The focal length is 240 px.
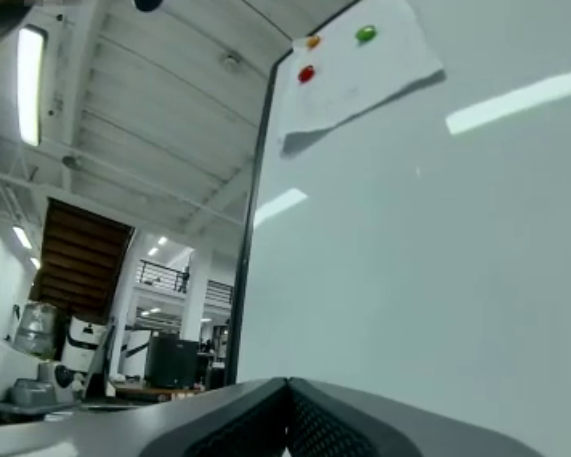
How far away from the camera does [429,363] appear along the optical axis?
3.65 inches

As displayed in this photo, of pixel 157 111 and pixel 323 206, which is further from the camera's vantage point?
pixel 157 111

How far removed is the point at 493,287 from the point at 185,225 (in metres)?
3.294

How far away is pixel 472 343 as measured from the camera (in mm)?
83

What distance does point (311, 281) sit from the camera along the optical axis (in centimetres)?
16.8

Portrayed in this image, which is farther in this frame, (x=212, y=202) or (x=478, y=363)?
(x=212, y=202)

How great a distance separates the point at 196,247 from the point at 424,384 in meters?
3.166

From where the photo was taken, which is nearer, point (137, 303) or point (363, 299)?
point (363, 299)

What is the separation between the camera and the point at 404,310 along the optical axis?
113 millimetres

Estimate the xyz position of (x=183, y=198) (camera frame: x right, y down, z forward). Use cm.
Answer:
(-104.6, -33.1, 242.8)

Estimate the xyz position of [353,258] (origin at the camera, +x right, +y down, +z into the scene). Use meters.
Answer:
(0.044, 0.019, 0.150)

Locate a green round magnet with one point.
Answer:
(364, 34)

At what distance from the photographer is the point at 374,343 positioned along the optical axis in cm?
11.7

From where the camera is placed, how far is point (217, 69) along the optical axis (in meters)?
1.420

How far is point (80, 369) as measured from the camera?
2040 millimetres

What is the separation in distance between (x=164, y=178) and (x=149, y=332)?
6.093ft

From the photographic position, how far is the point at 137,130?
1822 millimetres

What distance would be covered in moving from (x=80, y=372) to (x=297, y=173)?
342.6 centimetres

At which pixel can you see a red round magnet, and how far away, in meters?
[307,72], 0.297 meters
